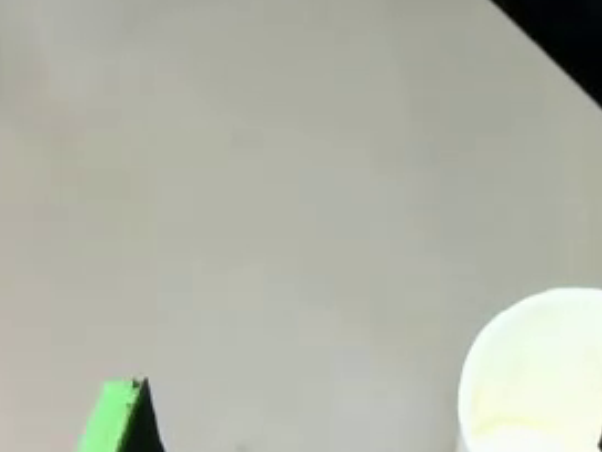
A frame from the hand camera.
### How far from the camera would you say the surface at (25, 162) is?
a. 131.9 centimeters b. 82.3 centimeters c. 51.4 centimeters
c.

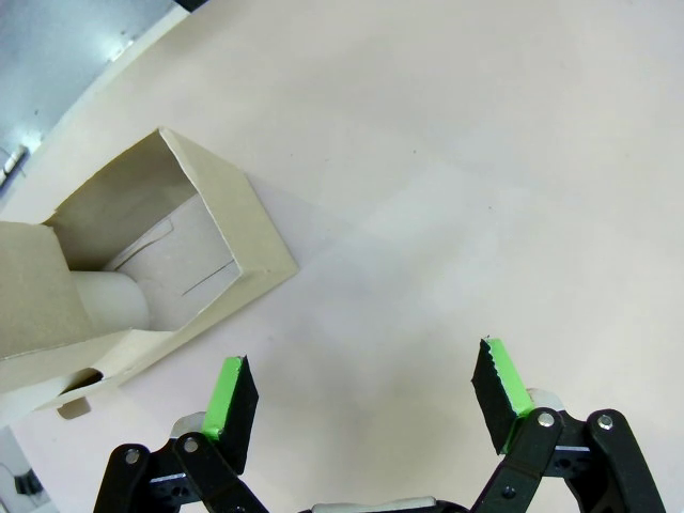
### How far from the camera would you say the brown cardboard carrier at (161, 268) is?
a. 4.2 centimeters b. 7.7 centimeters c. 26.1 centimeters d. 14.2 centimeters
c.

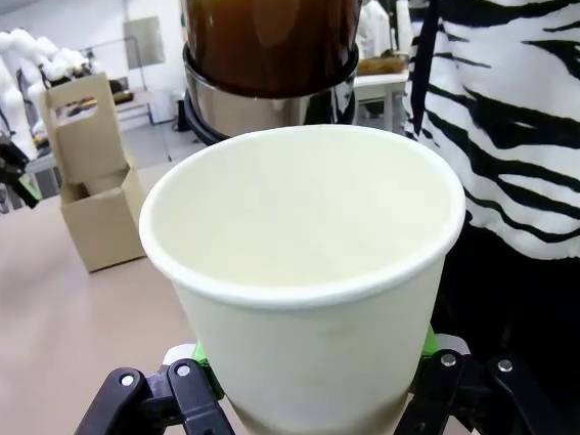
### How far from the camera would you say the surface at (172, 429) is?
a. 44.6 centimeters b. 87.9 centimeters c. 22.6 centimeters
c.

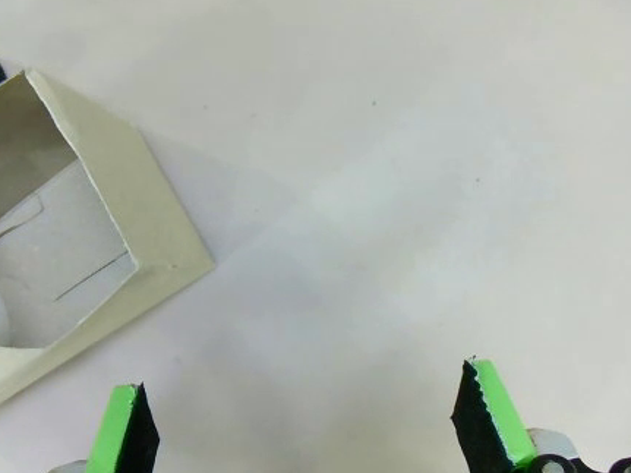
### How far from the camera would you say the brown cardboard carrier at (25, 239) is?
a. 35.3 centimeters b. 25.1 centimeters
b.

